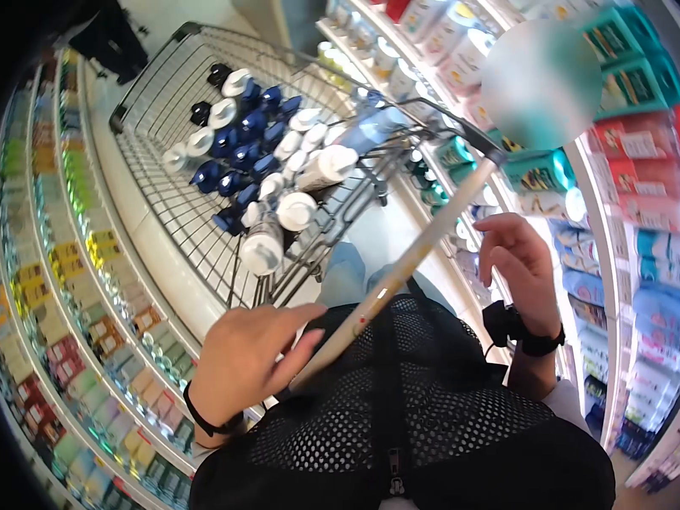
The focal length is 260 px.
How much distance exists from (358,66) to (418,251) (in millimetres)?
855

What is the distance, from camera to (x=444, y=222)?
32.0cm

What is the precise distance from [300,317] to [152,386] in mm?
1234

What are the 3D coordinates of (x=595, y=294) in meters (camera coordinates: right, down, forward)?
(0.714, 0.109, 0.465)

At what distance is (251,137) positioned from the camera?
1.945 ft

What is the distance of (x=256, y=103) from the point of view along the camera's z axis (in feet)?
1.92

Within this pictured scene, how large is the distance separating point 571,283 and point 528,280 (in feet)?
2.25

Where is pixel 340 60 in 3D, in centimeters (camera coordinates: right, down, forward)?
(-2.8, -78.7, 84.6)

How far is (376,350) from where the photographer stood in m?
0.33

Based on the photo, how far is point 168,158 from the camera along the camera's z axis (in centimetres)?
54.0

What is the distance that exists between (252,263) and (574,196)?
0.64 metres

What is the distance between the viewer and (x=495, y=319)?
25.2 cm

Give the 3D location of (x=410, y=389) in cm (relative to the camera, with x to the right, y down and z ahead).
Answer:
(6.5, 13.1, 22.3)

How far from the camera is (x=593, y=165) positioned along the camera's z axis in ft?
0.82

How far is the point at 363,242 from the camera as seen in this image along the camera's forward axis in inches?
60.05

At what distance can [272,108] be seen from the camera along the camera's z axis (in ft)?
2.04

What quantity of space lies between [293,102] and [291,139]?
0.10 meters

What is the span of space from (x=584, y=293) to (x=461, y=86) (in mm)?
679
